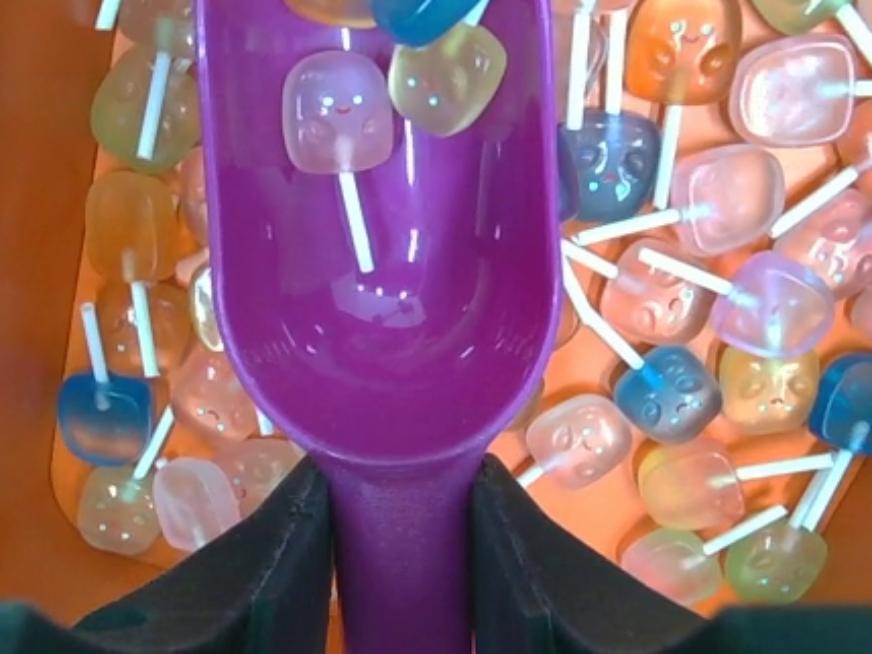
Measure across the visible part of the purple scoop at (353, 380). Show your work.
Real size ≈ 4.7 cm
Endpoints: (244, 385), (538, 373)
Apparent size = sqrt((538 - 244)^2 + (385 - 373)^2) = 294 px
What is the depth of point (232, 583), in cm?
8.6
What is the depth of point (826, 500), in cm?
17.9
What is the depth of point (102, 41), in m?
0.151
